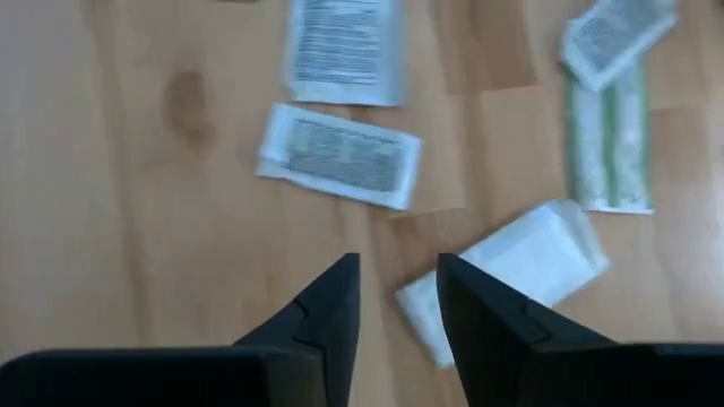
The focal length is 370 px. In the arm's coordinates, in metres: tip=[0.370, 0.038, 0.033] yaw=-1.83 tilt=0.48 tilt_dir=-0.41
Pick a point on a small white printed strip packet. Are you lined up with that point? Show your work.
Small white printed strip packet: at (347, 158)
Spot straight below the gripper: (385, 259)
Offset right in the picture ≈ -0.016 m
Offset up in the picture ≈ 0.042 m
Picture right, in the arm's axes = (cos(yaw), sin(yaw)) = (cos(-1.83), sin(-1.83)) = (-0.256, -0.967)
Picture up, in the arm's axes = (-sin(yaw), cos(yaw)) = (0.967, -0.256)
Move = offset right × picture right + offset up × picture up = -0.016 × (-0.256, -0.967) + 0.042 × (0.967, -0.256) = (0.045, 0.005) m
Goal = tip + move = (0.370, 0.038) + (0.045, 0.005) = (0.415, 0.043) m
Distance to move = √(0.045² + 0.005²) = 0.045 m
Lined up (within 0.02 m)? 0.045 ≥ 0.02, so no
